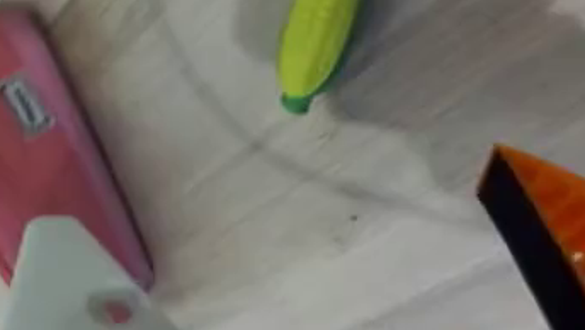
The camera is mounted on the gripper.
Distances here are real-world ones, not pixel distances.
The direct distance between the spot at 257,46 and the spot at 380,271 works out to 0.15 meters.
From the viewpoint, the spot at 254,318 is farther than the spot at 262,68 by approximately 0.06 meters.
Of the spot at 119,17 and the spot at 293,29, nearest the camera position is the spot at 293,29.
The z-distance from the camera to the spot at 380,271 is 0.39 meters.
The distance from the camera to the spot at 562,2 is 0.32 meters.
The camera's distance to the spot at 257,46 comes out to 0.36 meters.
